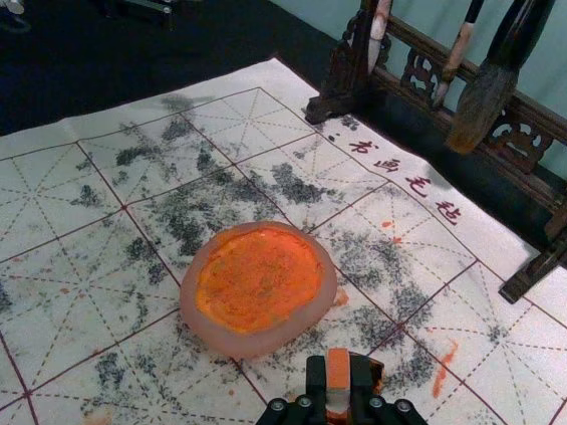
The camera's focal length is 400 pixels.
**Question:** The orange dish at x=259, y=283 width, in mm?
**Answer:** 100 millimetres

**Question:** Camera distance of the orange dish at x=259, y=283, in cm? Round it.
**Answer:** 26 centimetres

